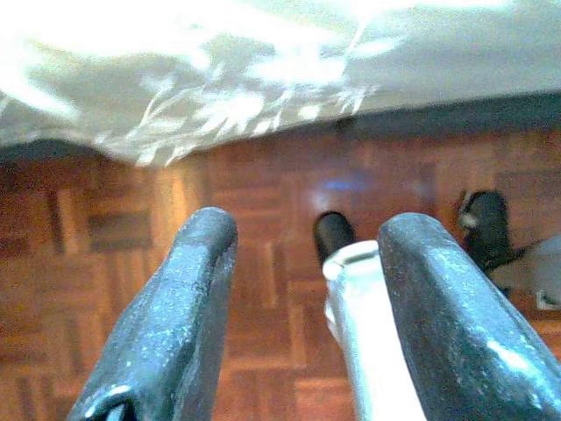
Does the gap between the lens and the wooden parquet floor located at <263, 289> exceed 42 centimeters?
yes
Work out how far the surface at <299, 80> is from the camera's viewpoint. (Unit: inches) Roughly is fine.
Around 11 inches.
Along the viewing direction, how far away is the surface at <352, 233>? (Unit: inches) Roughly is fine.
Roughly 25 inches.
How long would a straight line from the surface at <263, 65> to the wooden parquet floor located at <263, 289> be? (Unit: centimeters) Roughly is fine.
Roughly 52 centimeters.
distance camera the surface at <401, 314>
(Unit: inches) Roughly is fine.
That's 4 inches.
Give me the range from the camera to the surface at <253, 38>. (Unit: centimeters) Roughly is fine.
22 centimeters from the camera.
